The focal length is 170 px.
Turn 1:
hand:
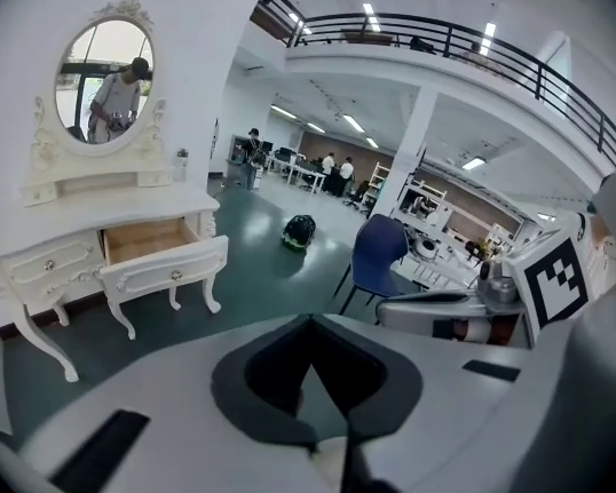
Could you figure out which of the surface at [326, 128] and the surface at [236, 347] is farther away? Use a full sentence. Of the surface at [326, 128] and the surface at [236, 347], the one sitting further away is the surface at [326, 128].
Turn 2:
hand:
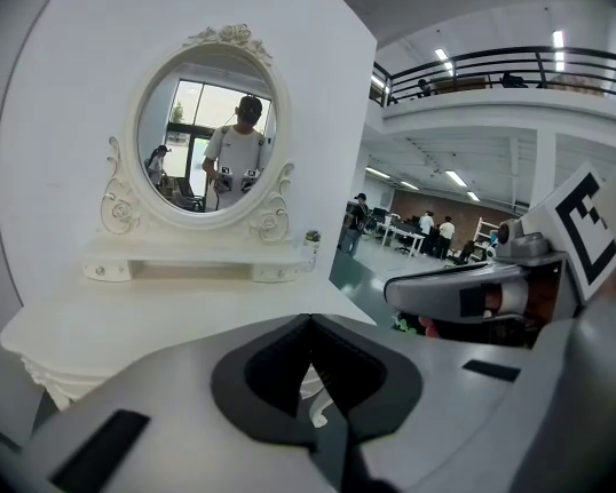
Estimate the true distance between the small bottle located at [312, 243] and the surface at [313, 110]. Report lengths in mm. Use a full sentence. A string stretched from the small bottle located at [312, 243] to the surface at [313, 110] would measure 524 mm.
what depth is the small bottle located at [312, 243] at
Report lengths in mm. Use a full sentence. The small bottle located at [312, 243] is at a depth of 680 mm.
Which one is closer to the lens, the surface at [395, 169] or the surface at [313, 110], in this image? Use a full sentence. Depth-wise, of the surface at [395, 169] and the surface at [313, 110], the nearer is the surface at [313, 110].
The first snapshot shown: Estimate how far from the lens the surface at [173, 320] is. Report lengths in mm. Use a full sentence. The image puts the surface at [173, 320] at a depth of 859 mm.
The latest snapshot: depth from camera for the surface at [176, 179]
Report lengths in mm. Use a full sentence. The surface at [176, 179] is at a depth of 454 mm.
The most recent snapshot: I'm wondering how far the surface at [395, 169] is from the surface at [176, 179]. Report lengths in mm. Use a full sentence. The estimated distance from the surface at [395, 169] to the surface at [176, 179] is 5282 mm.
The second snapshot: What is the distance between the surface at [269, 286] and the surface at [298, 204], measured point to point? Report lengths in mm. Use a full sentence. Measured point to point, the surface at [269, 286] and the surface at [298, 204] are 325 mm apart.
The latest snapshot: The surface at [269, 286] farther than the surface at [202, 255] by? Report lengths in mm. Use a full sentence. The distance from the camera to the surface at [269, 286] exceeds that to the surface at [202, 255] by 102 mm.
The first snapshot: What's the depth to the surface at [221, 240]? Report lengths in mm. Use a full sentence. The distance from the camera to the surface at [221, 240] is 558 mm.
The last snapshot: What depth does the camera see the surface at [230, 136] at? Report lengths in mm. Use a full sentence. The distance from the camera to the surface at [230, 136] is 483 mm.
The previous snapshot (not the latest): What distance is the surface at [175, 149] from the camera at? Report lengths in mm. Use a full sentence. The surface at [175, 149] lies at roughly 707 mm from the camera.
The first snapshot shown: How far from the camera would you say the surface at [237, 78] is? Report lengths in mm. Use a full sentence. The z-distance from the camera to the surface at [237, 78] is 2616 mm.
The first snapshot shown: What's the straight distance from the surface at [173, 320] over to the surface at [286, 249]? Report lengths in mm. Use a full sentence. Taking depth into account, the surface at [173, 320] and the surface at [286, 249] are 1341 mm apart.
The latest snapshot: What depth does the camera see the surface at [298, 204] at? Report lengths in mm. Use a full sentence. The z-distance from the camera to the surface at [298, 204] is 656 mm.
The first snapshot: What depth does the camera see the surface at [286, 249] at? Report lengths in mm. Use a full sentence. The surface at [286, 249] appears at a camera distance of 2002 mm.
